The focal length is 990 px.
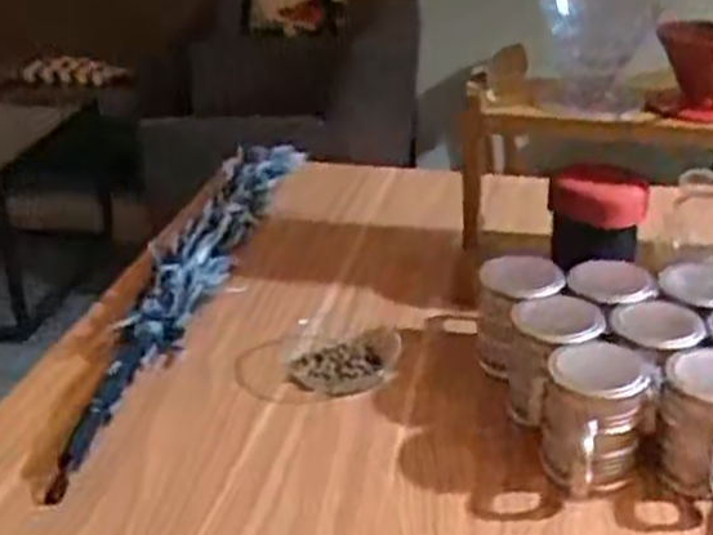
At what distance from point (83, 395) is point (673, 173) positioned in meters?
0.56

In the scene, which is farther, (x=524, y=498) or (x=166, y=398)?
(x=166, y=398)

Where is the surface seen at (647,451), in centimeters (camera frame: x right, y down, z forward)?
(21.6, 13.8, 72.3)

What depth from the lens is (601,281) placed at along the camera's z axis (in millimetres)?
826

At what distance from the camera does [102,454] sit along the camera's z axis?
0.77 metres

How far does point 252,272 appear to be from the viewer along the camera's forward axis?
1021mm

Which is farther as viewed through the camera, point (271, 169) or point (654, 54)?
point (271, 169)

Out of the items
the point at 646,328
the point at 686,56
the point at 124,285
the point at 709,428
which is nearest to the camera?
the point at 709,428

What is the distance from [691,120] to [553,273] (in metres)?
0.19

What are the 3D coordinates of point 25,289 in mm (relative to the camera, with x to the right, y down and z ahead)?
(-870, 57, 2707)

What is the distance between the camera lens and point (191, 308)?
93.5cm

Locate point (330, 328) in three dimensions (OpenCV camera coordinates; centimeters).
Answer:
(-2.3, 5.5, 91.5)

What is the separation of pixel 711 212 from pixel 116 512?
634 mm

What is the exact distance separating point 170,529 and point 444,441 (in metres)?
0.21

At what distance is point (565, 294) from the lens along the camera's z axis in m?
0.80

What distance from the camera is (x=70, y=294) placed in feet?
9.35

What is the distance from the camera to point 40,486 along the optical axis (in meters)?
0.75

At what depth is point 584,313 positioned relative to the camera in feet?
2.53

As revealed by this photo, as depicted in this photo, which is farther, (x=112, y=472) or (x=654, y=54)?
(x=654, y=54)

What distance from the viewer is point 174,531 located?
27.70 inches

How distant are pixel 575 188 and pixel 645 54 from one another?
0.14m

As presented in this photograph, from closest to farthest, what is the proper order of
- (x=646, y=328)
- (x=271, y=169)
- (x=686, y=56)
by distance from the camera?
(x=646, y=328)
(x=686, y=56)
(x=271, y=169)

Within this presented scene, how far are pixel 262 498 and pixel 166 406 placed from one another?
0.15 m
